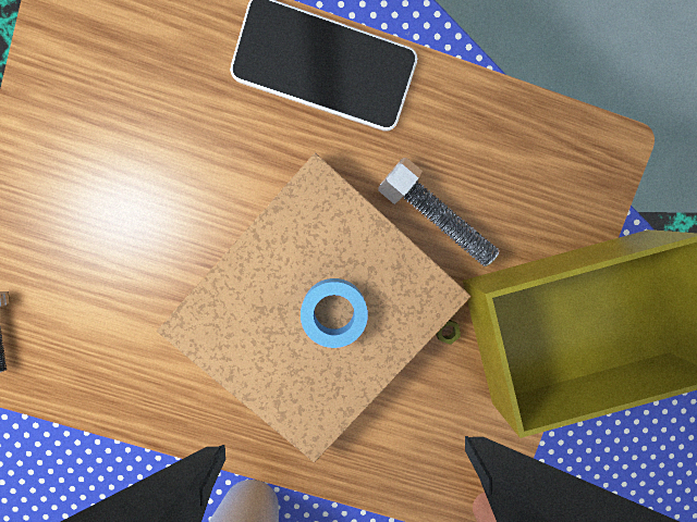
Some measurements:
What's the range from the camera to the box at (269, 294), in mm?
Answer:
In camera coordinates, the box at (269, 294) has a depth of 374 mm.
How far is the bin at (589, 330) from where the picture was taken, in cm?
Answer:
The bin at (589, 330) sits 42.0 cm from the camera.
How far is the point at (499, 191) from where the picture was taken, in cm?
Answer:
The point at (499, 191) appears at a camera distance of 40.6 cm.
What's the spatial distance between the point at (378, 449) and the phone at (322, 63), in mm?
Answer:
distance from the point at (378, 449) to the phone at (322, 63) is roughly 344 mm
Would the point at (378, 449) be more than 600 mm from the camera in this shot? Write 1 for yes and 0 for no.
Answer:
0
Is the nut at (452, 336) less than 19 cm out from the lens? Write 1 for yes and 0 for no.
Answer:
0
